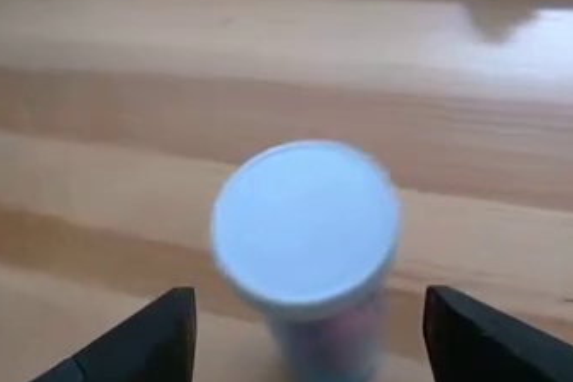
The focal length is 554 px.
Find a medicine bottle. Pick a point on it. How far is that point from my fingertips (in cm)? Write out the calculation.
Where the fingertips would meet: at (318, 306), depth: about 10.9 cm
Medicine bottle: at (306, 255), depth: about 7.5 cm
Ahead = object depth - fingertip depth = 7.5 - 10.9 = -3.4 cm
Right of the fingertips: about -0.5 cm
Down from the fingertips: about -1.3 cm
Straight-line distance = sqrt(ahead^2 + right^2 + down^2) = sqrt((-3.4)^2 + (-0.5)^2 + (-1.3)^2) = 3.7 cm
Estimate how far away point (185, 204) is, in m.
0.16
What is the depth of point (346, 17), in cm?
18.8
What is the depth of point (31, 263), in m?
0.16
